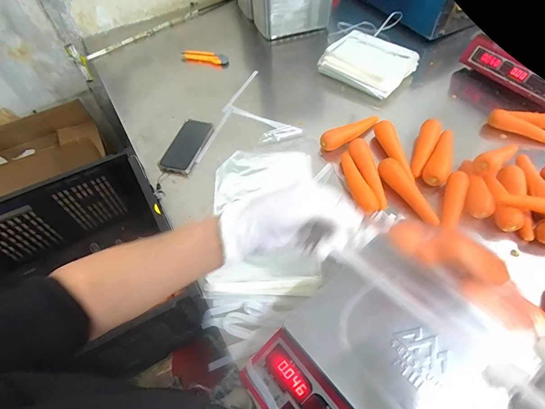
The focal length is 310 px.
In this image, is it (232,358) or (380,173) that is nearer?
(232,358)

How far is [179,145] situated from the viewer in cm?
75.8

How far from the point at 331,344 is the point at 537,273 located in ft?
1.470

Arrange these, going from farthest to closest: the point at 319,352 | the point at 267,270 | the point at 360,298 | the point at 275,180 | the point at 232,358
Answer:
the point at 275,180 → the point at 267,270 → the point at 232,358 → the point at 360,298 → the point at 319,352

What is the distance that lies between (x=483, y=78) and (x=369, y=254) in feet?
2.477

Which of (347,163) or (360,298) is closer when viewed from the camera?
(360,298)

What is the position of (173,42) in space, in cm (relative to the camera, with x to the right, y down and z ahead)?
(-35.4, -57.8, 111.6)

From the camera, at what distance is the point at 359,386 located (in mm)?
386

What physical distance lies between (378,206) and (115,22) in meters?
1.077

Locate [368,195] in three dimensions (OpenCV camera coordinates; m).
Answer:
(0.199, -0.019, 0.650)

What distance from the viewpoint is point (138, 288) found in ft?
1.044

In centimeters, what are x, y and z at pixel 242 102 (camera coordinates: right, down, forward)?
(-8.2, -28.1, 85.9)

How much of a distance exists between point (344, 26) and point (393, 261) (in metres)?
0.877

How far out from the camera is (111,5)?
40.43 inches

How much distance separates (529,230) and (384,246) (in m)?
0.334

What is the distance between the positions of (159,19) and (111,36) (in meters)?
0.180

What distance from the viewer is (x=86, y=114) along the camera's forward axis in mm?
1239

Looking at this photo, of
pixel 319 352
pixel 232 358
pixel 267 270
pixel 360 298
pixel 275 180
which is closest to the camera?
pixel 319 352

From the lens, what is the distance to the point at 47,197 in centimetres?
69.0

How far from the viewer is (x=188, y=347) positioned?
2.098 feet

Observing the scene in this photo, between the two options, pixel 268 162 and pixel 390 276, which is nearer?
pixel 390 276

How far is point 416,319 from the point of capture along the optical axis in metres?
0.428

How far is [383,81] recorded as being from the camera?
0.861m
